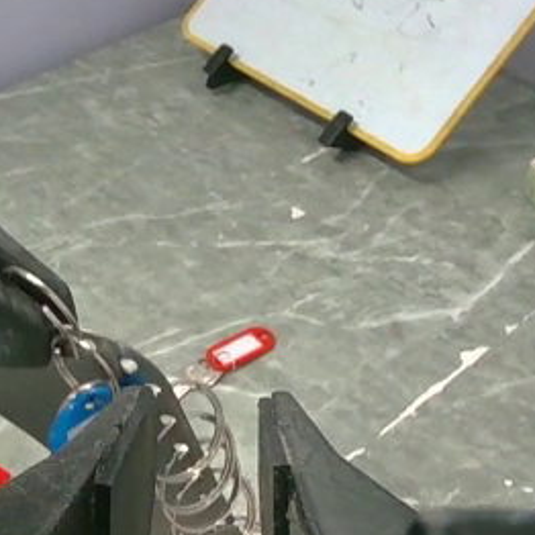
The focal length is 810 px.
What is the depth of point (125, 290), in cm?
55.9
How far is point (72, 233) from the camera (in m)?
0.605
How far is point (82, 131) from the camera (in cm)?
70.0
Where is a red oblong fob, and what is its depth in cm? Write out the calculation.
Pixel: (229, 354)
Opposite edges: (209, 365), (272, 334)
Apparent size = √((272 − 209)² + (365 − 334)²) = 70 px
Real size ≈ 4.6 cm
Depth = focal length × real size / apparent size = 810 × 4.6 / 70 = 53.2 cm
